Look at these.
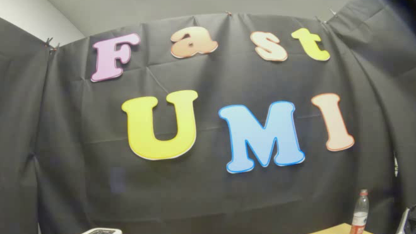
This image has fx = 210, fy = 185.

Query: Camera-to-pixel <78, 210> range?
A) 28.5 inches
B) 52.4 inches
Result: A) 28.5 inches
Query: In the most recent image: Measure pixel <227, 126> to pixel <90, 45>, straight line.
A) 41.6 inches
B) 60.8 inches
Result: A) 41.6 inches
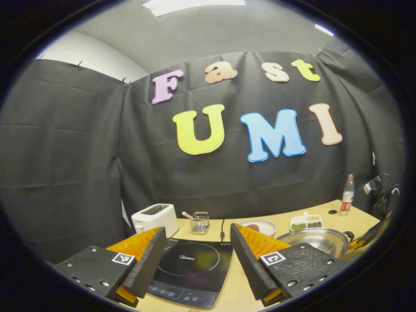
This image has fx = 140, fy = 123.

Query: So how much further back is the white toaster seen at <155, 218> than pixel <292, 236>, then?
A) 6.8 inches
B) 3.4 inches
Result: A) 6.8 inches
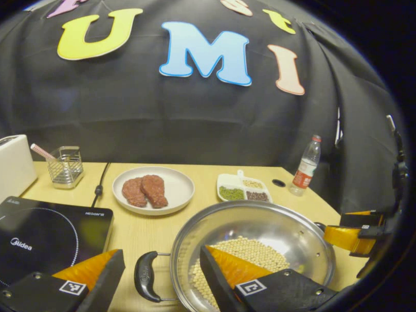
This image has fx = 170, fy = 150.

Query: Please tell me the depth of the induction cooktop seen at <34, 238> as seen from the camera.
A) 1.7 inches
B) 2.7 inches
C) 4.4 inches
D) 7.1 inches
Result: C) 4.4 inches
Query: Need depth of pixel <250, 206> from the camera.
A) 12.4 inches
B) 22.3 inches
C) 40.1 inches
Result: A) 12.4 inches
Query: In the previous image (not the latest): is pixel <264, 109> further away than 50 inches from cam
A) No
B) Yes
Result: A) No
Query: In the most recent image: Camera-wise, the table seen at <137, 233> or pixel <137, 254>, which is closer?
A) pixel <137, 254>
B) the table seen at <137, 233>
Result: A) pixel <137, 254>
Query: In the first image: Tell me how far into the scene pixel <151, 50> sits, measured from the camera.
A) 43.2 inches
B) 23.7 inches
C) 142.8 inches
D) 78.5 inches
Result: A) 43.2 inches
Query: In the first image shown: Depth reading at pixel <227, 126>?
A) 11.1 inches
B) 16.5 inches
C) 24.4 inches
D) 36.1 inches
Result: D) 36.1 inches
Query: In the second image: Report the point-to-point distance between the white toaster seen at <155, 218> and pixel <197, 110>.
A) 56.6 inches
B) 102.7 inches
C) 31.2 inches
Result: C) 31.2 inches
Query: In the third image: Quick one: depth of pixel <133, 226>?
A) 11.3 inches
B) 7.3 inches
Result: A) 11.3 inches
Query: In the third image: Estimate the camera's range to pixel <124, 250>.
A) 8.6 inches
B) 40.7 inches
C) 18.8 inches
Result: A) 8.6 inches
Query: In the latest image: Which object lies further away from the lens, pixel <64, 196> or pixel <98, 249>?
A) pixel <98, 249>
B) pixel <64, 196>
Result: B) pixel <64, 196>
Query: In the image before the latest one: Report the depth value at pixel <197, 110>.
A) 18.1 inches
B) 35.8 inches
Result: B) 35.8 inches
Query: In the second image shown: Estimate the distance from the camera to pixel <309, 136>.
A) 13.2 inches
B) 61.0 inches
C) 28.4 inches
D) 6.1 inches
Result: C) 28.4 inches
